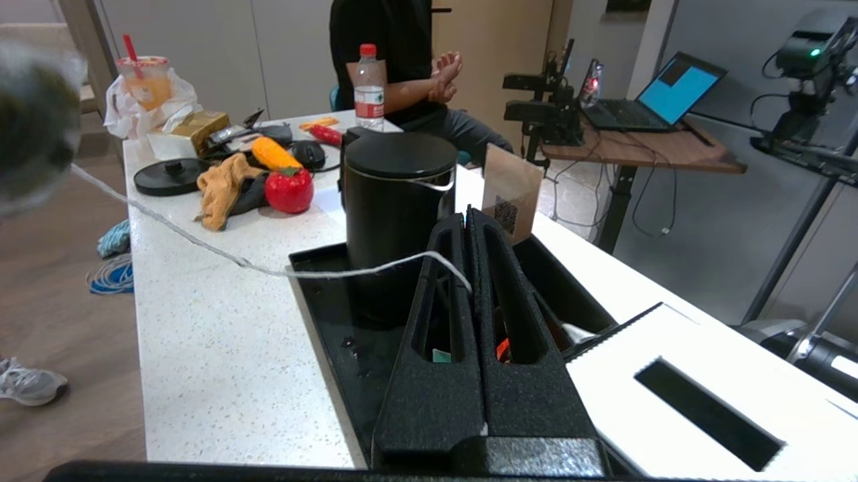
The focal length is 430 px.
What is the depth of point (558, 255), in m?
0.619
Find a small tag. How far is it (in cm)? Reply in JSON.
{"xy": [513, 176], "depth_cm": 52.7}
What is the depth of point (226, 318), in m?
0.520
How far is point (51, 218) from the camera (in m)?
2.486
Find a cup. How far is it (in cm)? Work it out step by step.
Pixel: (144, 71)
Edges: (142, 56), (146, 109)
Size in the image = √((146 - 142)² + (109 - 56)²) = 53 px
Real size ≈ 10.5 cm
Depth = focal length × real size / size in the image = 430 × 10.5 / 53 = 85.2 cm
